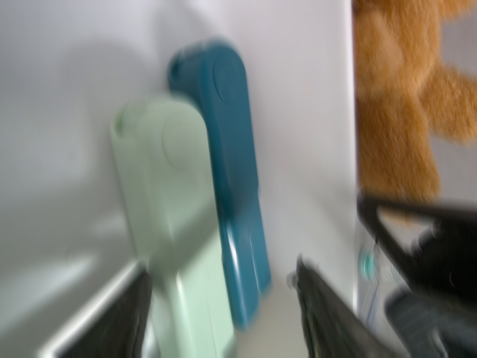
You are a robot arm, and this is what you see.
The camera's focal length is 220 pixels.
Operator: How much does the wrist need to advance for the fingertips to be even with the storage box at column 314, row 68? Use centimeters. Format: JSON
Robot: {"result_cm": 3.5}
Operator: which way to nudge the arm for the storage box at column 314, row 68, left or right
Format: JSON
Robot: {"result": "right"}
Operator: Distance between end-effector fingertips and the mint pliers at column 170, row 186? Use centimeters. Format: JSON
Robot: {"result_cm": 4.8}
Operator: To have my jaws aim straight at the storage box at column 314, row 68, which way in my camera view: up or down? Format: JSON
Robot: {"result": "up"}
